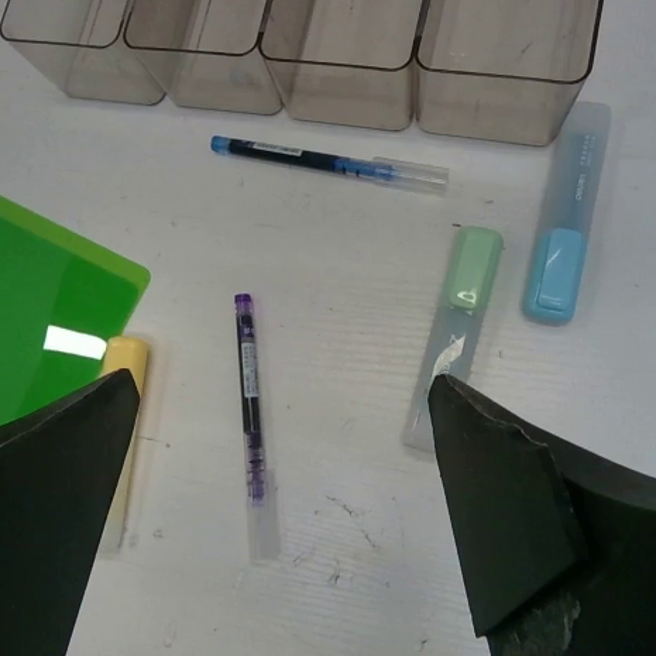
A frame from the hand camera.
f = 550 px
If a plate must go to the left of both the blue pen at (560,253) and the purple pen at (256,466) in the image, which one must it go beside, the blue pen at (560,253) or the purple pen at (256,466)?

the purple pen

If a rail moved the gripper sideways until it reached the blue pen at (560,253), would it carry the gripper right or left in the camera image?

right

